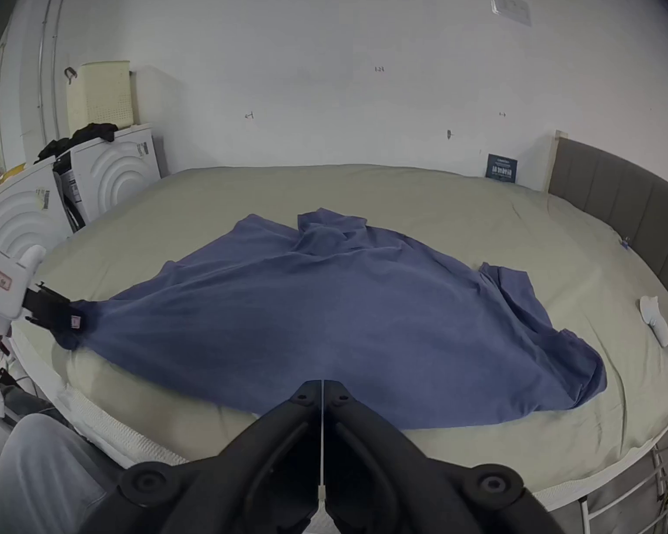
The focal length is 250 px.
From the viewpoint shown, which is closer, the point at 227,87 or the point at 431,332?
the point at 431,332

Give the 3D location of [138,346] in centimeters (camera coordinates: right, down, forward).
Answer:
(-24.1, 9.8, 23.3)

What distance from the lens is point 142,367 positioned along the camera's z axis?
214 mm

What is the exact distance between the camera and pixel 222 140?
1.15 metres

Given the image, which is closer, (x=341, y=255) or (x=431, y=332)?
(x=431, y=332)

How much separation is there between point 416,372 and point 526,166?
134.7cm

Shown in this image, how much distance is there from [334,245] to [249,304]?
0.563 feet

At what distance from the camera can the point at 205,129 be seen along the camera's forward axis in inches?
44.02

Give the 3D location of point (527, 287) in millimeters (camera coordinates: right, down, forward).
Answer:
(305, 29, 314)

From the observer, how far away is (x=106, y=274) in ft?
1.21

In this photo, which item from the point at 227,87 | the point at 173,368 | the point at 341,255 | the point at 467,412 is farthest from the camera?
the point at 227,87

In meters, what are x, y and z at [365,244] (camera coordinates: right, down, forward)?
(0.054, -0.039, 0.416)

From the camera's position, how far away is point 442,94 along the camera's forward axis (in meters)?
0.89

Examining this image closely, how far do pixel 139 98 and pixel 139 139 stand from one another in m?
0.43

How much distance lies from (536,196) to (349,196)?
0.82 metres

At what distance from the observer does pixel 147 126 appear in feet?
3.21

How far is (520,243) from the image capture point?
44.7 cm

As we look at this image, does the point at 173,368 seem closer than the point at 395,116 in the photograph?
Yes

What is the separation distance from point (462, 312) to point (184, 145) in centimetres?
158.6

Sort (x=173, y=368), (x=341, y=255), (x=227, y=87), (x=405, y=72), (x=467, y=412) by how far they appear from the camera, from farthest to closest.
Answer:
(x=227, y=87) > (x=405, y=72) > (x=341, y=255) > (x=173, y=368) > (x=467, y=412)

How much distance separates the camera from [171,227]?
0.53 m

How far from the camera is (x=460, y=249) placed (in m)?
0.42

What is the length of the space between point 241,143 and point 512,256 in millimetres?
1291
